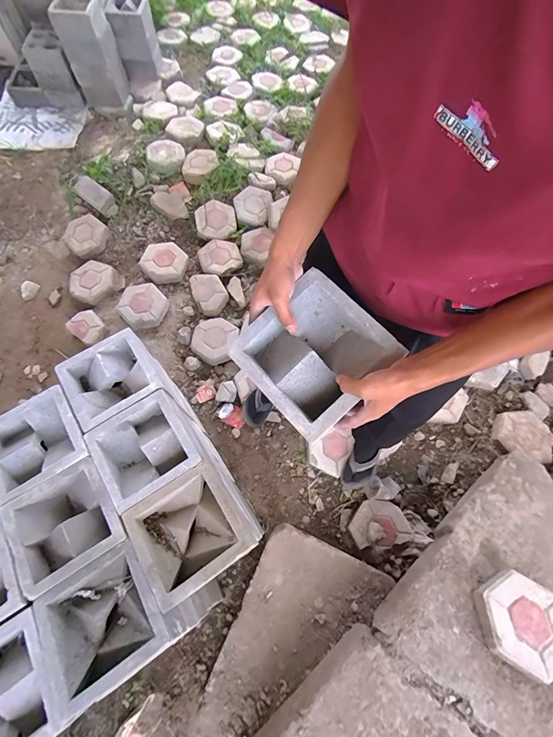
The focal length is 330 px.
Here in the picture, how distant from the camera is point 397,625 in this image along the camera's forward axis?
86.9 centimetres

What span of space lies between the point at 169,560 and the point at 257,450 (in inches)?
26.49

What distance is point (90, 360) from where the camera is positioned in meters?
0.836

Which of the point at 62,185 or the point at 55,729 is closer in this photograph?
the point at 55,729

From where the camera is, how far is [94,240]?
64.65 inches

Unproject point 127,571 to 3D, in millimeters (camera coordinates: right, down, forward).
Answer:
(-298, 405, 669)

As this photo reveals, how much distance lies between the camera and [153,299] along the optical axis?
146.4 cm

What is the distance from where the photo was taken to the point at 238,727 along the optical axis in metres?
0.913

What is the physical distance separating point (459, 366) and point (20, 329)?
1.772 meters

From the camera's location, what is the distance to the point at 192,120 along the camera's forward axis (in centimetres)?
191.1

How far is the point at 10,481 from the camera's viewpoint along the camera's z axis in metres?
0.723

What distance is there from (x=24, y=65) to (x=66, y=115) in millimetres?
290

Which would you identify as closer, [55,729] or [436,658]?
[55,729]

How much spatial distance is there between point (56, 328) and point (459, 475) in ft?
5.877

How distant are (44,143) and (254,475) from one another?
2.149 m

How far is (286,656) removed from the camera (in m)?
0.977

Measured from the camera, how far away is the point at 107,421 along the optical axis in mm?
757

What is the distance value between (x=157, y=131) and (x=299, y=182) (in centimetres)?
188.1

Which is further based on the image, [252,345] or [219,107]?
[219,107]

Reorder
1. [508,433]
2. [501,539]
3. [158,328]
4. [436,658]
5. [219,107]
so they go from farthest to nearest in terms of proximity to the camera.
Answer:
[219,107], [158,328], [508,433], [501,539], [436,658]

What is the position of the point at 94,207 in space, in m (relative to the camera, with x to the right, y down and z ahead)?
(-0.919, -0.811, 1.689)

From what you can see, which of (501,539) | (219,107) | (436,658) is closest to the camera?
(436,658)

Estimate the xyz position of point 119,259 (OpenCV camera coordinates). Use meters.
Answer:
(-0.765, -0.534, 1.635)
